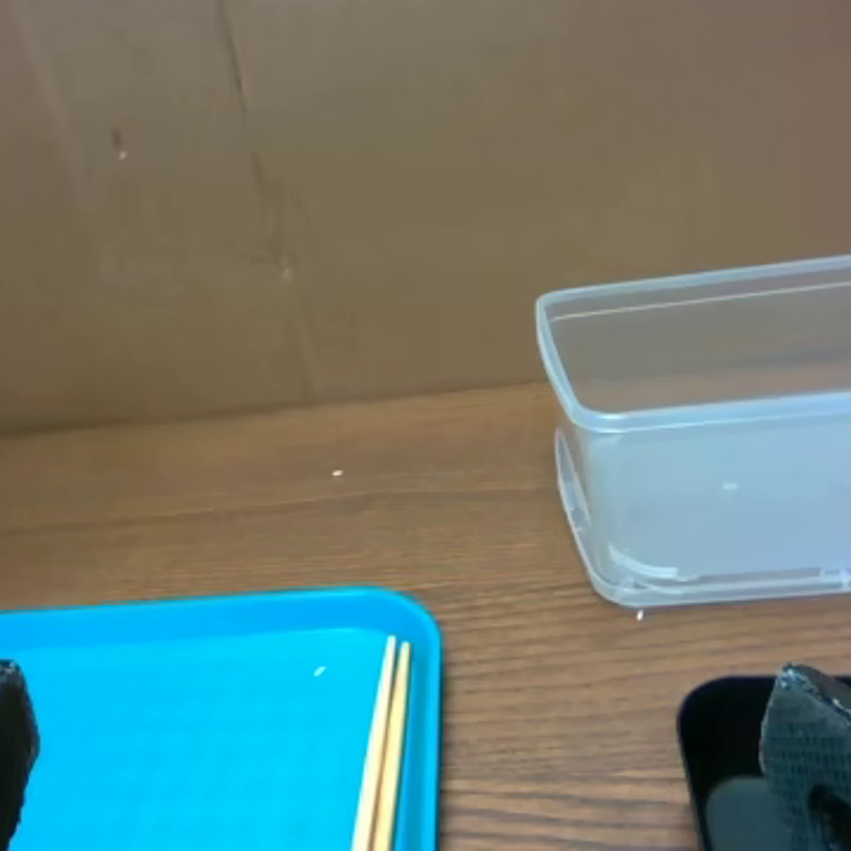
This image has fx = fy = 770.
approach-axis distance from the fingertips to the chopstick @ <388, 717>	17 cm
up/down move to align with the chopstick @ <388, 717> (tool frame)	down by 18 cm
